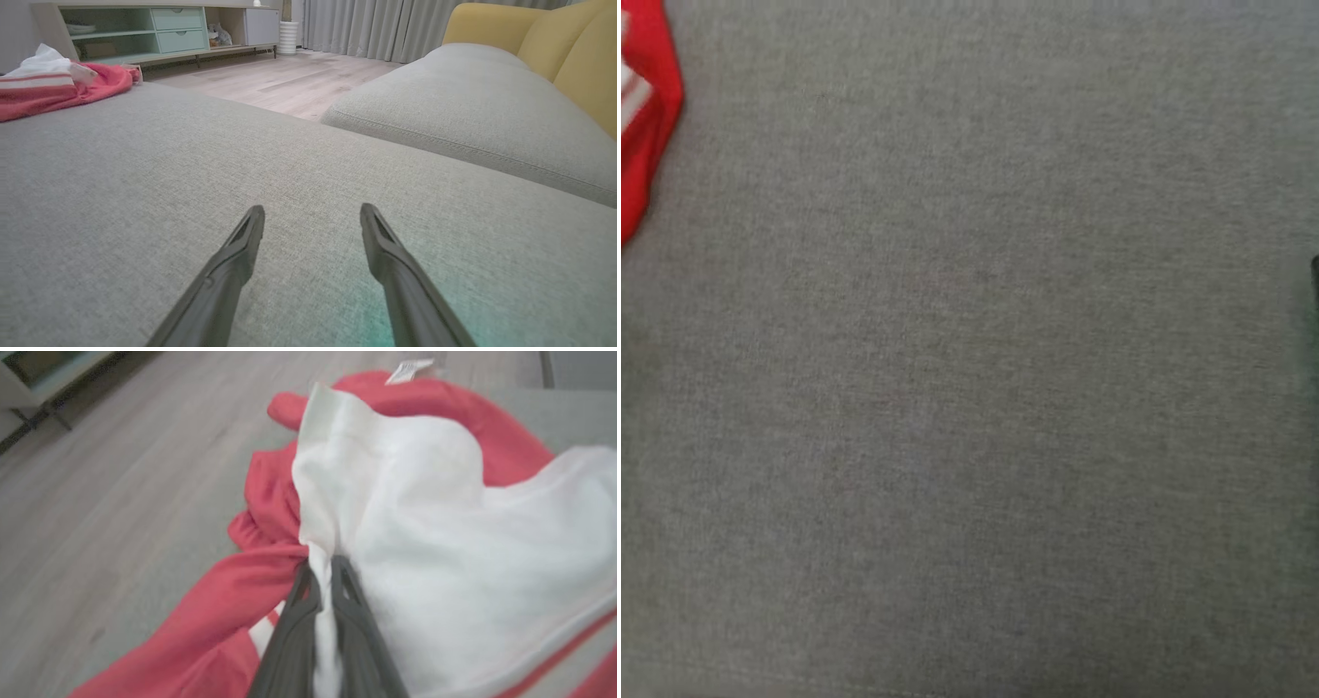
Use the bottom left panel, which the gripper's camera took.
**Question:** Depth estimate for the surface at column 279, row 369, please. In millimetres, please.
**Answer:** Somewhere near 1246 mm.

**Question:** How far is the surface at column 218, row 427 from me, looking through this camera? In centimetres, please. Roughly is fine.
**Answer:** Approximately 105 cm.

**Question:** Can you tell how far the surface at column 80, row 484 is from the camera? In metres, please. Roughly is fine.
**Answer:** About 1.04 m from the camera.

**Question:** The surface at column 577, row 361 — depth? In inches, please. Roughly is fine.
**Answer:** Roughly 19 in.

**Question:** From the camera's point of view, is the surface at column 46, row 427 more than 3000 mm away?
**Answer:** No.

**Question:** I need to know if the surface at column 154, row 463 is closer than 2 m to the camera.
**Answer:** Yes.

